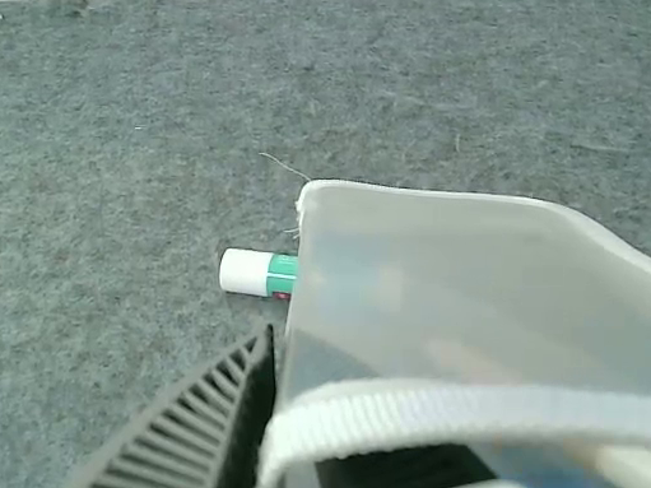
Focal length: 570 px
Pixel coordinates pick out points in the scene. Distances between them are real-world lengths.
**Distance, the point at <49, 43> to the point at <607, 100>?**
31.2 centimeters.

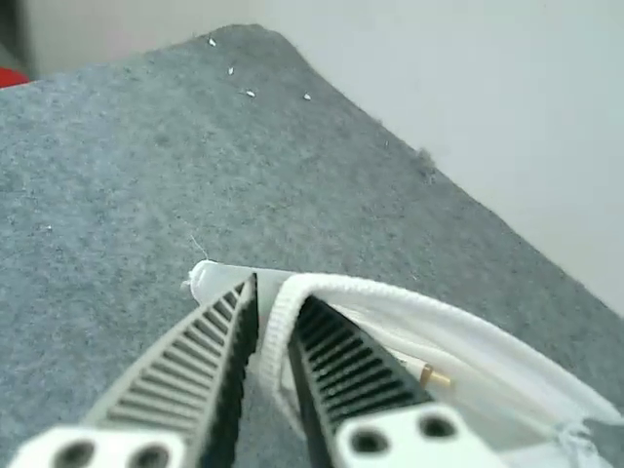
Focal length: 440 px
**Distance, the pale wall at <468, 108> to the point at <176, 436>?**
41.8 centimeters.

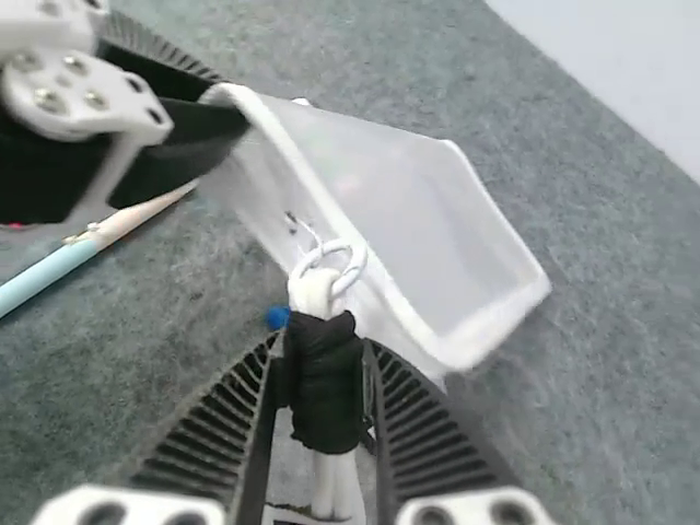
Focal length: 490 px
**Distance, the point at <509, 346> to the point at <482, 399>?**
4.0 centimeters.

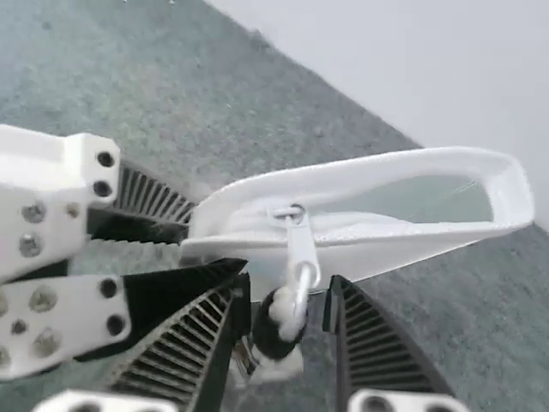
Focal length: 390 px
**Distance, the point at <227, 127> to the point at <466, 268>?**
27.3 centimeters.

